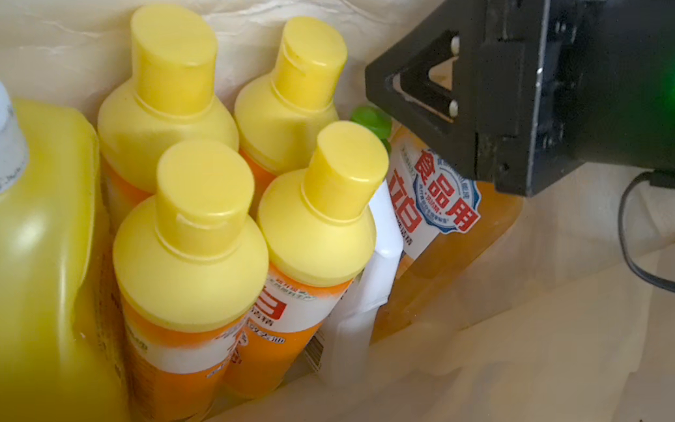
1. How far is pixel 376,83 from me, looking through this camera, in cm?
roughly 21.5 cm
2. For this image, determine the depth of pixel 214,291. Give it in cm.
roughly 15.5 cm
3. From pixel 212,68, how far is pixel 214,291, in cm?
roughly 7.4 cm
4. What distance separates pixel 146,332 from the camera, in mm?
roughly 170 mm
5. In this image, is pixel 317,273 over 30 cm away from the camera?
no
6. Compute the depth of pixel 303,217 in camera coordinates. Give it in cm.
roughly 17.8 cm
